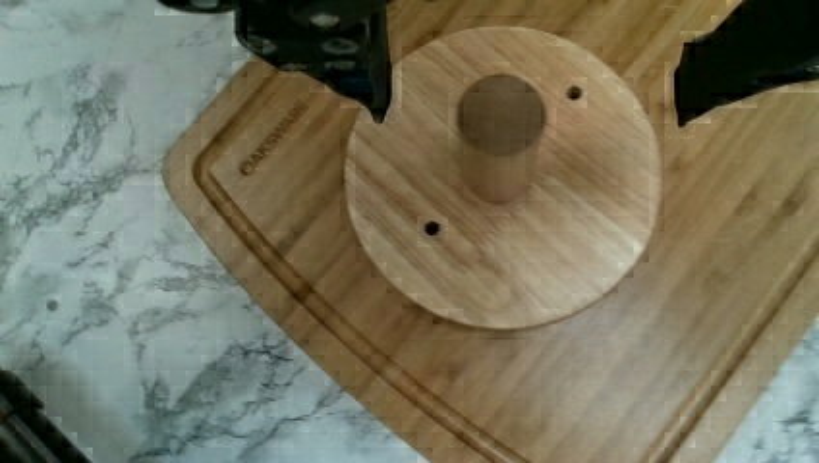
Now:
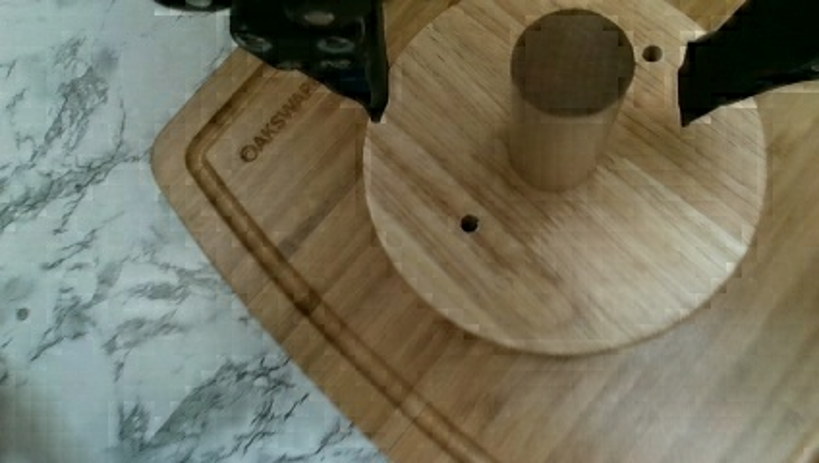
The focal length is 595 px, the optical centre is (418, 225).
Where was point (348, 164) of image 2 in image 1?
[331, 179]
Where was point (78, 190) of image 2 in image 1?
[95, 197]
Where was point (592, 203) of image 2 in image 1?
[527, 212]
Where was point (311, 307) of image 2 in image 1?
[305, 296]
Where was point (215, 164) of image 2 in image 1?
[218, 177]
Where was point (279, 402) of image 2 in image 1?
[280, 373]
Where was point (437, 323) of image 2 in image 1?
[409, 307]
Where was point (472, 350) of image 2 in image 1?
[436, 327]
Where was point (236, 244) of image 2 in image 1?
[239, 244]
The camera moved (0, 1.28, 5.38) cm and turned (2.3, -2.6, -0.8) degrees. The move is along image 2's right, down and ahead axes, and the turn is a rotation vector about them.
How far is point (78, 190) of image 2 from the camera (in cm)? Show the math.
In image 1: (95, 197)
Lens distortion: small
With the camera's turn undone = (95, 197) rotated by (-2.3, 2.6, 0.8) degrees = (130, 217)
Shift in x = 130 − 78 = 52 px
Pixels from centre = 130 − 418 = -288 px
Depth = (focal length × move right − pixels from centre × move ahead) ÷ shift = (595 × 0 − (-288) × 5.38) ÷ 52 = (0 − (-1549.44)) ÷ 52 = 1549.44 ÷ 52 = 29.8 cm
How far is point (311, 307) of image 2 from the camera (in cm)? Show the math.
In image 1: (305, 296)
Lens distortion: small
With the camera's turn undone = (305, 296) rotated by (-2.3, 2.6, 0.8) degrees = (331, 318)
Shift in x = 331 − 311 = 20 px
Pixels from centre = 331 − 418 = -87 px
Depth = (focal length × move right − pixels from centre × move ahead) ÷ shift = (595 × 0 − (-87) × 5.38) ÷ 20 = (0 − (-468.06)) ÷ 20 = 468.06 ÷ 20 = 23.4 cm
